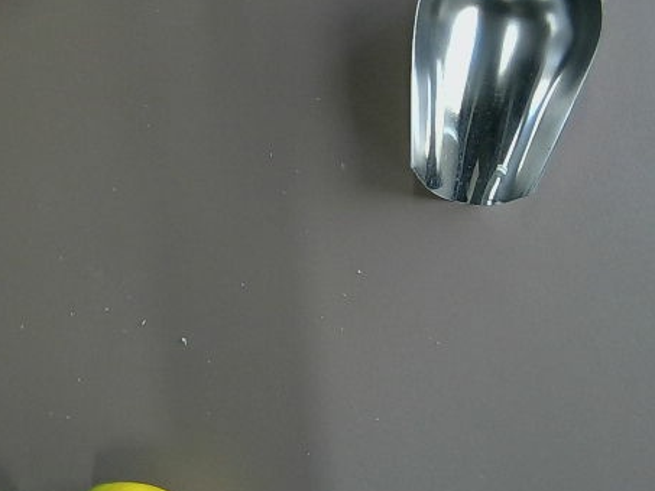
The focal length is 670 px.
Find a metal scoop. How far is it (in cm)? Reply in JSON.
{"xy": [508, 28], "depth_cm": 37.3}
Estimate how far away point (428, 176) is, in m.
0.380
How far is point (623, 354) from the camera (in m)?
0.385
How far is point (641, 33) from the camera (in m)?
0.389
